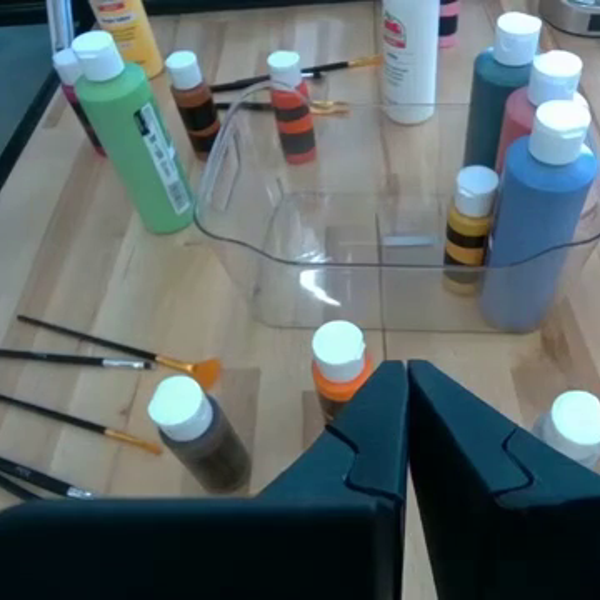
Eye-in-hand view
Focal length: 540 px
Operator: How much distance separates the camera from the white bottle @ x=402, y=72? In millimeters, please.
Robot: Around 499 mm
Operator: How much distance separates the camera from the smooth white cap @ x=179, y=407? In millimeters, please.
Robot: Around 262 mm
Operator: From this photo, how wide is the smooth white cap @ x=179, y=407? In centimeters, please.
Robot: Around 3 cm
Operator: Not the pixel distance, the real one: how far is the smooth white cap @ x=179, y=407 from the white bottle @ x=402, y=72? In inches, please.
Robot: Around 15 in
